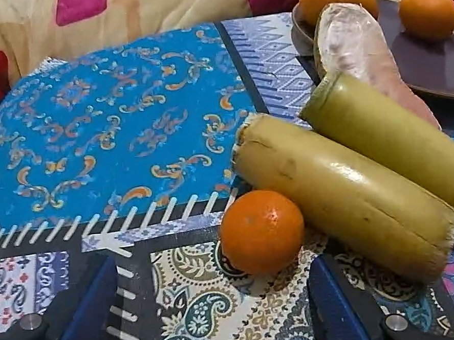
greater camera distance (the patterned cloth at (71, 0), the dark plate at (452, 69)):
The patterned cloth.
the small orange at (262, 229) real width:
3cm.
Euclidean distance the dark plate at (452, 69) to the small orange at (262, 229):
24cm.
